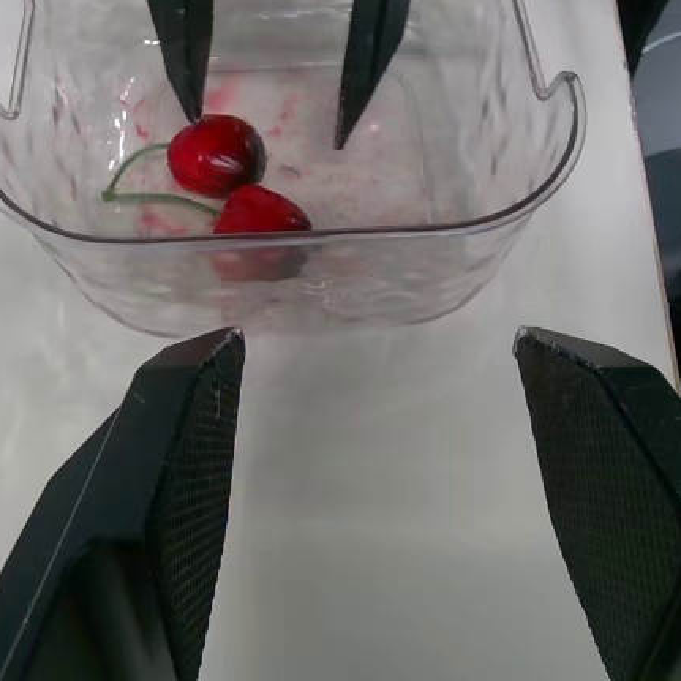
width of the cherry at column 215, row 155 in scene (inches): 1.2
